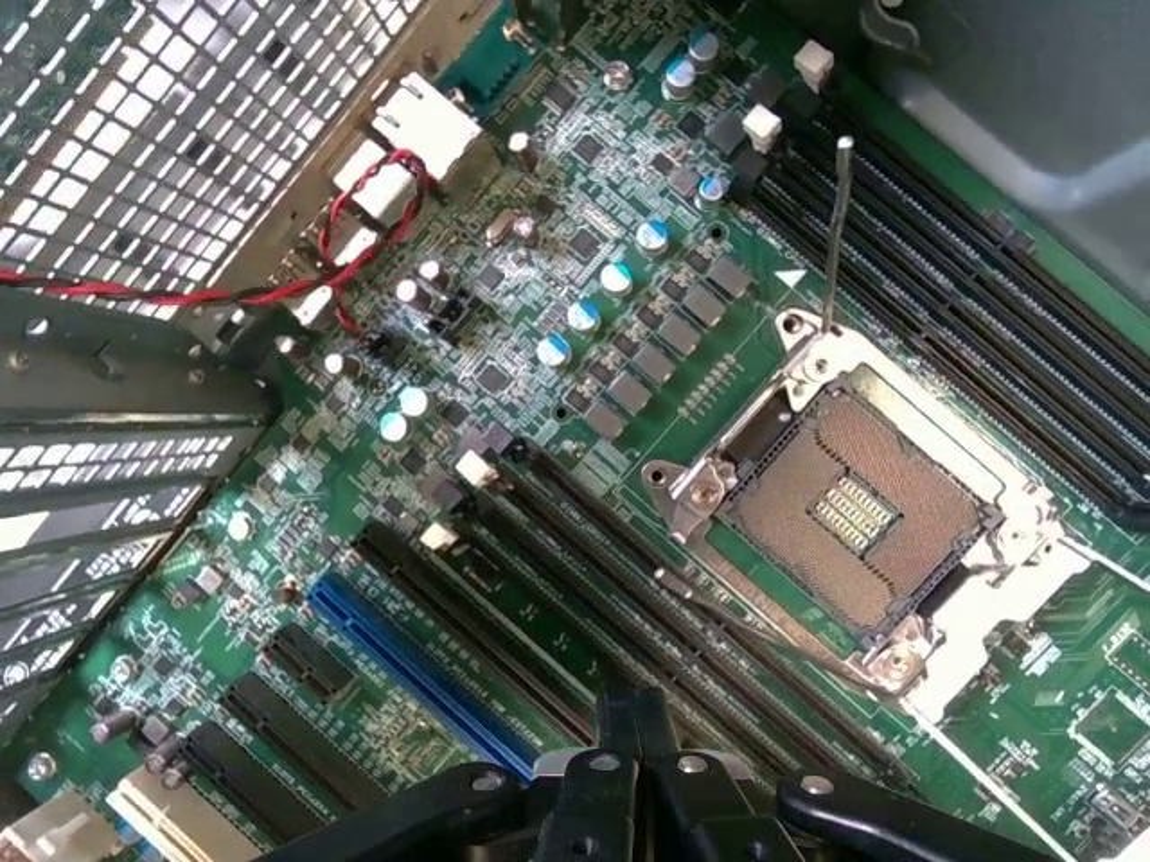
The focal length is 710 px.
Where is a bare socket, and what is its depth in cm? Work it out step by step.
Pixel: (868, 510)
Endpoints: (805, 586), (955, 411)
Span in pixels = √((955 − 805)² + (586 − 411)²) = 230 px
Physical span ≈ 6.3 cm
Depth = focal length × physical span ÷ span in pixels = 710 × 6.3 ÷ 230 = 19.4 cm
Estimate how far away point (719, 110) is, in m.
0.196
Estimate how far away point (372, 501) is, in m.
0.209
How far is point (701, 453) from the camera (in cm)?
19.9
